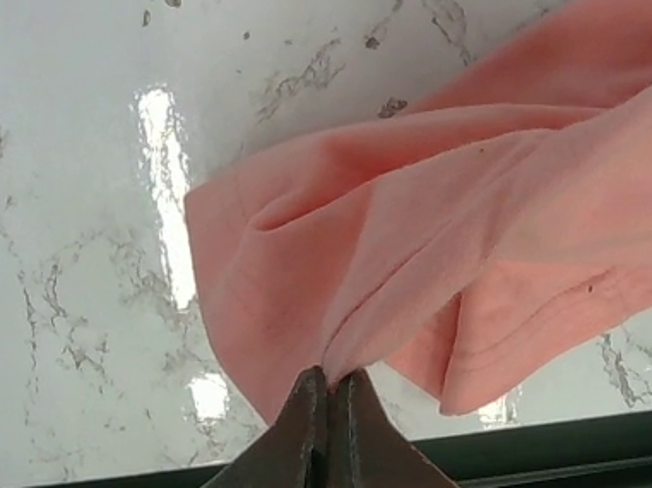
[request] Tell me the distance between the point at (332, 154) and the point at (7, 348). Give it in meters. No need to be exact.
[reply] approx. 0.15 m
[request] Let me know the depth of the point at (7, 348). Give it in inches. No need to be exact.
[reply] approx. 10 in
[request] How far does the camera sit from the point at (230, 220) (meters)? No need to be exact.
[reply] approx. 0.25 m
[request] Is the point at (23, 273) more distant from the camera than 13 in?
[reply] no
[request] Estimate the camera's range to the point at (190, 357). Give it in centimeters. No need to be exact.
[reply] approx. 27 cm
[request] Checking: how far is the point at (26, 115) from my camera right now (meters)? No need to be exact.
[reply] approx. 0.25 m
